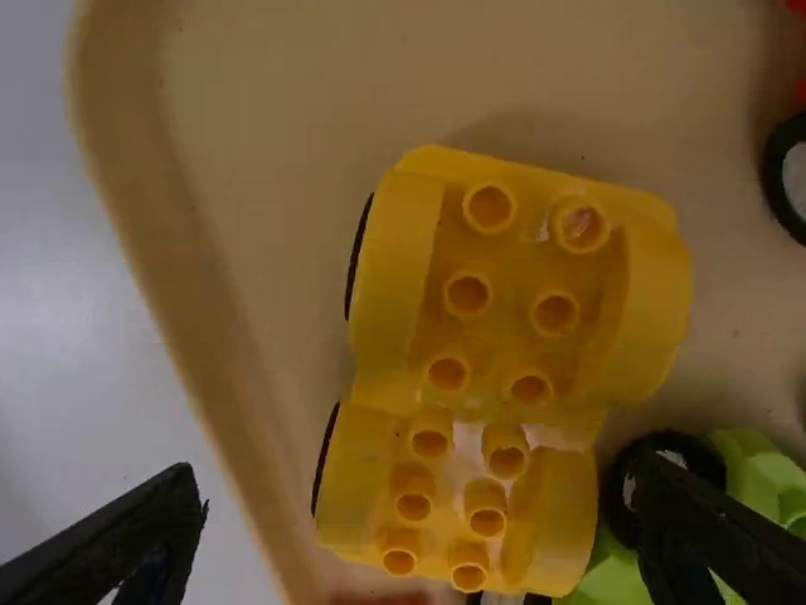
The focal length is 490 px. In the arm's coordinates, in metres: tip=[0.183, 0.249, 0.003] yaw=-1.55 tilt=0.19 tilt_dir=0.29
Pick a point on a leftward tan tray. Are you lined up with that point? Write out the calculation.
Leftward tan tray: at (239, 125)
Going straight down, the gripper lands at: (418, 463)
Error right in the image: about -0.040 m
Error up in the image: about 0.069 m
Image right, in the arm's axes = (cos(yaw), sin(yaw)) = (cos(-1.55), sin(-1.55)) = (0.021, -1.000)
Image up, in the arm's axes = (-sin(yaw), cos(yaw)) = (1.000, 0.021)
Move = error right * image right + error up * image up = -0.040 * (0.021, -1.000) + 0.069 * (1.000, 0.021) = (0.068, 0.041) m
New position = tip + move = (0.183, 0.249) + (0.068, 0.041) = (0.251, 0.290) m
Distance to move = sqrt(0.068^2 + 0.041^2) = 0.079 m
Lined up (within 0.02 m)? 0.079 >= 0.02, so no
